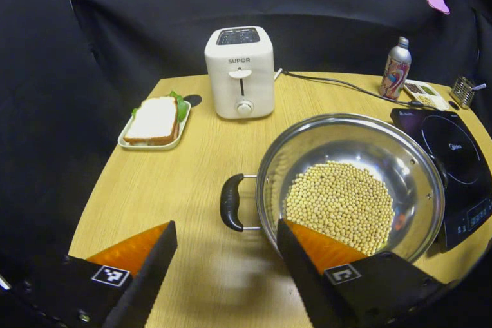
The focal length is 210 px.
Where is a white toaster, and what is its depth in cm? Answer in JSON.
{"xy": [238, 48], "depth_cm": 30.3}
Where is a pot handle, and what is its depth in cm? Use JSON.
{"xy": [229, 196], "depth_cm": 20.7}
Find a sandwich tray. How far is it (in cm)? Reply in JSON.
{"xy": [120, 140], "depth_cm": 35.9}
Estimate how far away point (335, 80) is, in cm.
46.3
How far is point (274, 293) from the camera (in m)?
0.165
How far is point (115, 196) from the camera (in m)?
0.282
